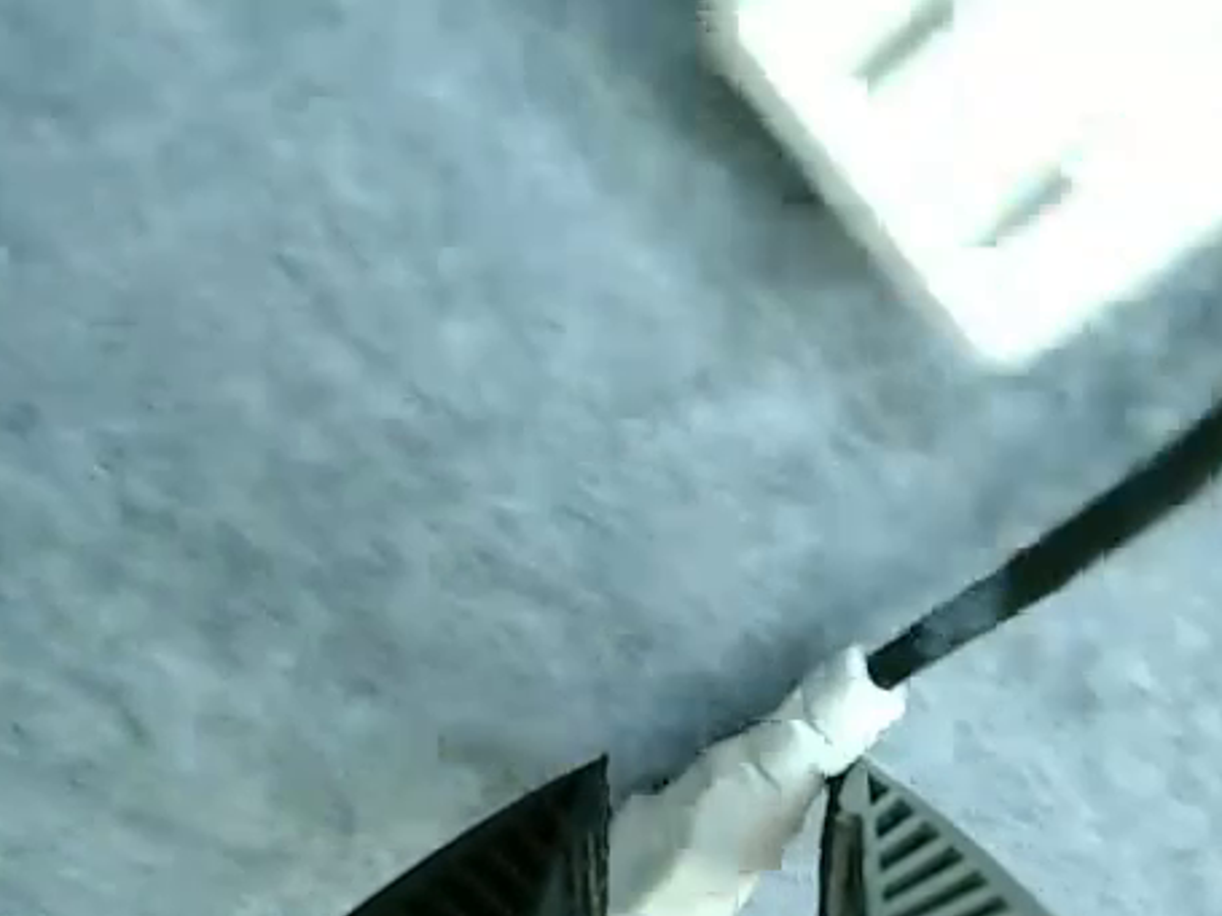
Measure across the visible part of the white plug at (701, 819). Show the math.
Physical span ≈ 1.5 cm
Edge pixels: (658, 787), (771, 870)
Span in pixels = √((771 − 658)² + (870 − 787)²) = 140 px
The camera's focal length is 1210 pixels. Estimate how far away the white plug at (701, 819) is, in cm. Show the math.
Depth = focal length × physical span / span in pixels = 1210 × 1.5 / 140 = 13.0 cm
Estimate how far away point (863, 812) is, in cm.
11.8
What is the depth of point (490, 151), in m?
0.097
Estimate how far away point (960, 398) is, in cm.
10.5
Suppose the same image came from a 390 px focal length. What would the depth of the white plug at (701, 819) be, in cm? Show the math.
Depth = focal length × physical span / span in pixels = 390 × 1.5 / 140 = 4.2 cm
